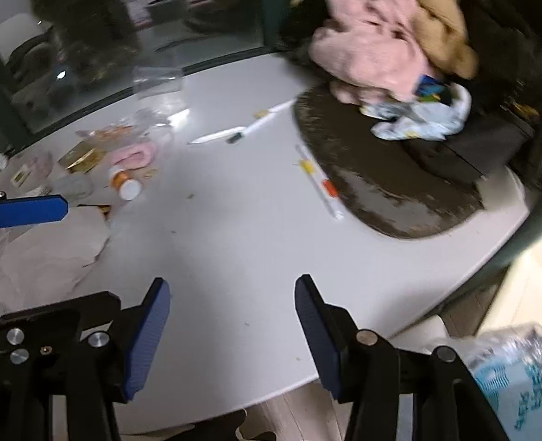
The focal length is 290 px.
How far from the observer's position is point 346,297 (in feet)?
1.195

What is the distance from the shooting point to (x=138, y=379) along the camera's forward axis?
0.228ft

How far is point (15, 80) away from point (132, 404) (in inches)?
32.27

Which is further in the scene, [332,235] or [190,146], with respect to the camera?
[190,146]

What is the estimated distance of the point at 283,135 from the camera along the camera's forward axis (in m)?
0.548

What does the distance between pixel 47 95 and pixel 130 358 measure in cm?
84.9

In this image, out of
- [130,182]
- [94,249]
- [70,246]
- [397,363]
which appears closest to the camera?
[397,363]

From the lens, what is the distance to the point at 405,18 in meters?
0.383

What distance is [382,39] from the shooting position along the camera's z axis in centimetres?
40.6

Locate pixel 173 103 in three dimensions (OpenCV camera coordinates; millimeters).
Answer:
(-238, -296, 639)

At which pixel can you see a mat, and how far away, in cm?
(387, 182), 42.1 cm

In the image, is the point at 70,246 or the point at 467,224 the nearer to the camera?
the point at 70,246

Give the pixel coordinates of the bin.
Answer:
(521, 382)

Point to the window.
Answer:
(72, 25)

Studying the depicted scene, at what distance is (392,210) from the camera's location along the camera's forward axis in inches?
15.71

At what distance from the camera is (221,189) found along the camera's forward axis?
47.4 cm

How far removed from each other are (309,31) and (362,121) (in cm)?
30.3

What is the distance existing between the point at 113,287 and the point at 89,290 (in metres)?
0.047

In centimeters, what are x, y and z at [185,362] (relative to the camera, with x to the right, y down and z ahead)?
(-10.4, 18.3, 31.8)

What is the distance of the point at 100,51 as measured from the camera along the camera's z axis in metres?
0.550
